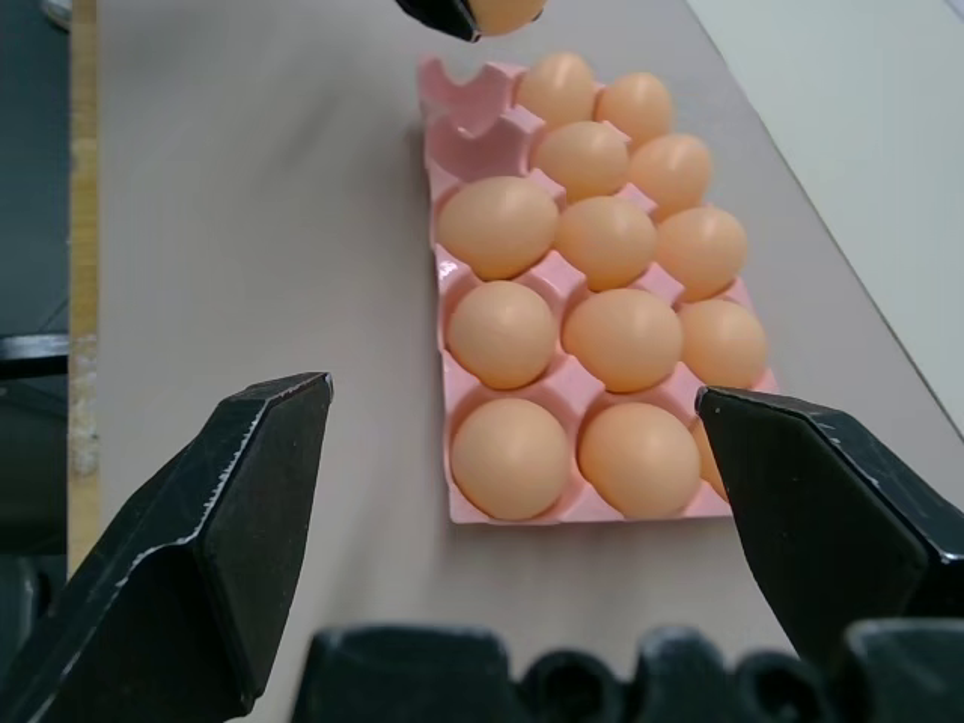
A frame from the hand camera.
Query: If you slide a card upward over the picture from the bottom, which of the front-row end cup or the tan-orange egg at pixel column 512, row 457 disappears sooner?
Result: the tan-orange egg
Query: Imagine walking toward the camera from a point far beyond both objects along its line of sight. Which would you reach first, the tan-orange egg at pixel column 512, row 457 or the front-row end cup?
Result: the front-row end cup
